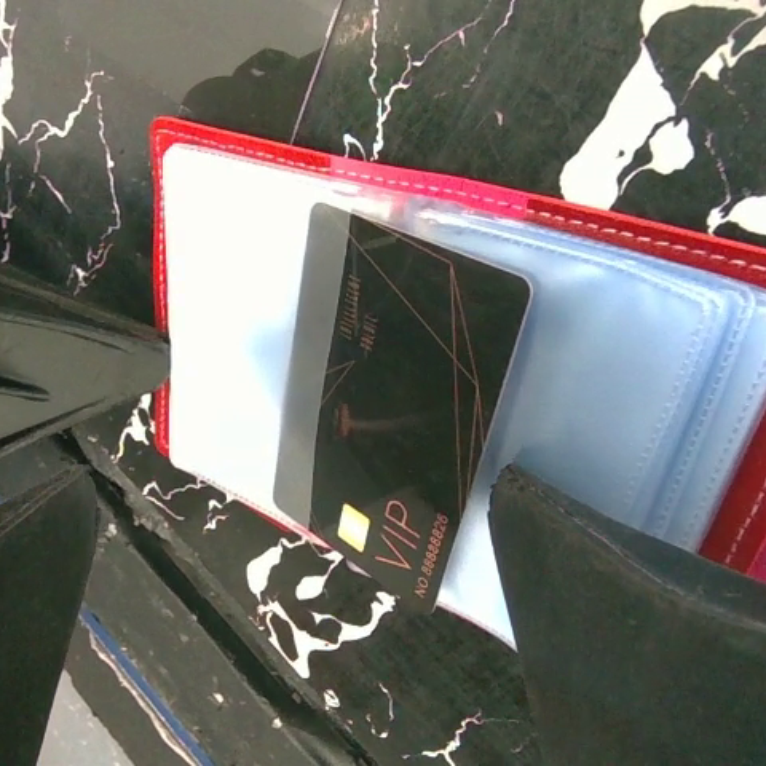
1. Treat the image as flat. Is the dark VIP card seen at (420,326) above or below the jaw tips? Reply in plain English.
In the image, the dark VIP card seen at (420,326) is above the jaw tips.
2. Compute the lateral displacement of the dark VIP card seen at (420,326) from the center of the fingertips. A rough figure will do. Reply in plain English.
The sideways correction needed to align the end effector with the dark VIP card is 3 cm right.
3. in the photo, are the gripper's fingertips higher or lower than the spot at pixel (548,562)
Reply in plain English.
The gripper's fingertips are higher in the photo.
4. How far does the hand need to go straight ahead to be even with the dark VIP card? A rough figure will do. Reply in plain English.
The remaining forward travel before the fingers are even with the dark VIP card is 2 cm.
